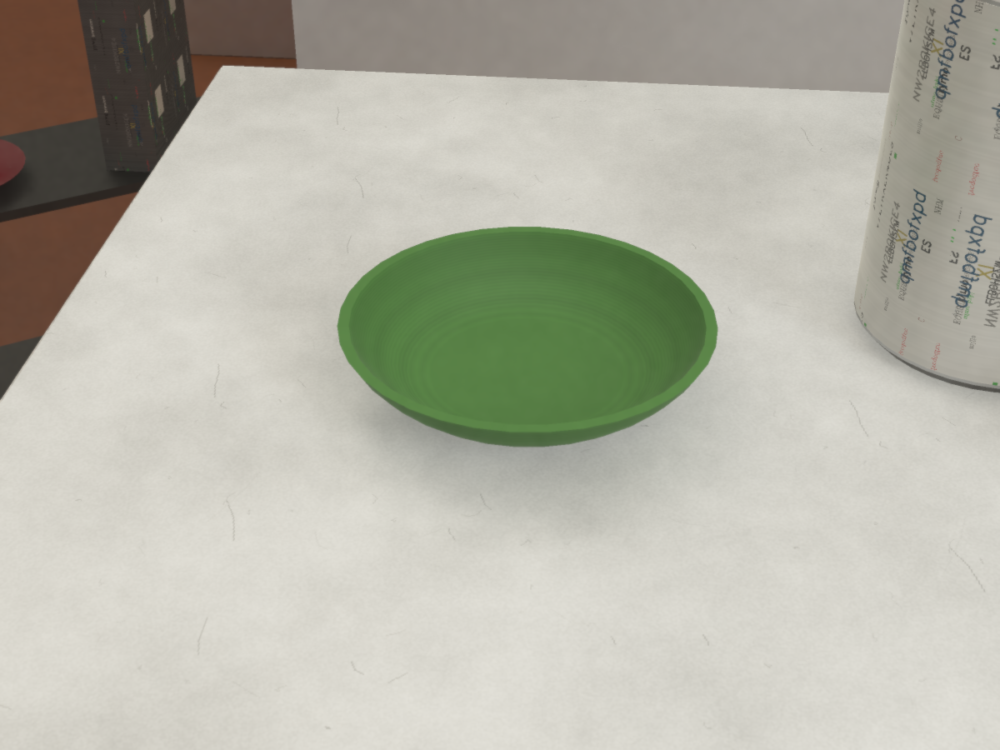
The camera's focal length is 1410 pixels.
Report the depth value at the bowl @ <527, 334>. 39.5 cm.
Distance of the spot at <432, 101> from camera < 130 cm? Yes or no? Yes.
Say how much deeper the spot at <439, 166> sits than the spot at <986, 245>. 13.6 cm.
